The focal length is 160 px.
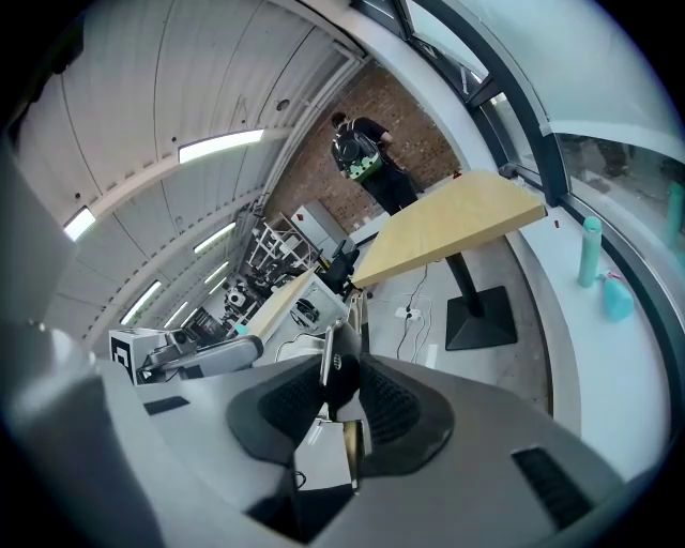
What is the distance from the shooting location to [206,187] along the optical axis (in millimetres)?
2096

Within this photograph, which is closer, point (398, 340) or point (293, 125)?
point (398, 340)

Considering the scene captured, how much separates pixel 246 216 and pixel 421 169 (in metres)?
4.314

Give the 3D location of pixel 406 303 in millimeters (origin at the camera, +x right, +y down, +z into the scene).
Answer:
(562, 275, 1393)

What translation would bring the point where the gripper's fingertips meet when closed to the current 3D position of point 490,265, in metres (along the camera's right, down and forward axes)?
(1.129, -0.107, 0.880)

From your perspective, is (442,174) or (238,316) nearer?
(442,174)

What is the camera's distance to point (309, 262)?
4.172 metres

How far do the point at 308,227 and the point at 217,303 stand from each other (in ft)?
13.337

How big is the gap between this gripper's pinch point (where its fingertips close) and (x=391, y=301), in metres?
1.537

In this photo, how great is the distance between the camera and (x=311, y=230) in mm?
3254

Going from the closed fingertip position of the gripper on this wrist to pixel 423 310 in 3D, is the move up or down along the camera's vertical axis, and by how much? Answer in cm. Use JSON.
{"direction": "down", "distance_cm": 25.2}

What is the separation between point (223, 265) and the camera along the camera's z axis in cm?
476.7

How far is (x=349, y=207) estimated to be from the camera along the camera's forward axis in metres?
3.101

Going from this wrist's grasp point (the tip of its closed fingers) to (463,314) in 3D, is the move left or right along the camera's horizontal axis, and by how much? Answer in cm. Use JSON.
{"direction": "right", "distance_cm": 80.3}

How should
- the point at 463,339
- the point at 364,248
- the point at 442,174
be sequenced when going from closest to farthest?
the point at 463,339 < the point at 442,174 < the point at 364,248

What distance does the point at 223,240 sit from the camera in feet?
13.060

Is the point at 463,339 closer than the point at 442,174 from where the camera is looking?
Yes

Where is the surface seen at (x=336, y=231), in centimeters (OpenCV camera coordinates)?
(-15.2, -86.6, 332.7)

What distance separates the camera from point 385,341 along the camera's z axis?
4.045 feet

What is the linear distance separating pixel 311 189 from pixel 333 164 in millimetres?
754

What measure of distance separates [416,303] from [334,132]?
2.925 metres

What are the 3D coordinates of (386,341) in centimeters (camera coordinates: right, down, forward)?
(34.7, 55.7, 122.5)

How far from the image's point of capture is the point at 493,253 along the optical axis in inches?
40.69

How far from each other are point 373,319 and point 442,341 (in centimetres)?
71.2

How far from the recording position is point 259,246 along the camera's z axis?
4447 mm

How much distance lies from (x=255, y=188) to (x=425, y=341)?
4.402 m

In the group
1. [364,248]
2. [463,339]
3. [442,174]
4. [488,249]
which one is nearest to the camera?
[463,339]
